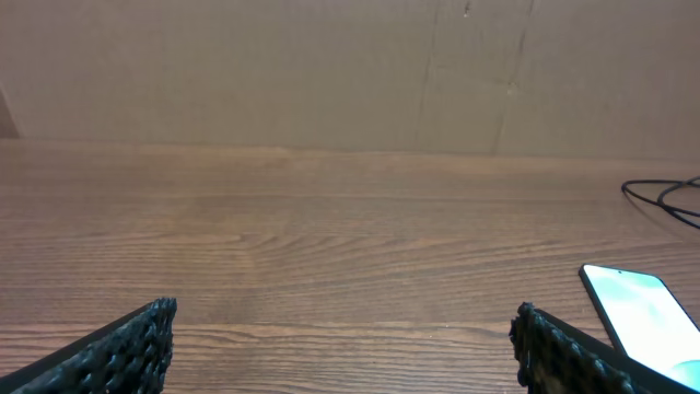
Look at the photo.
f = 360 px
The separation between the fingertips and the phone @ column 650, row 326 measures 34 cm.
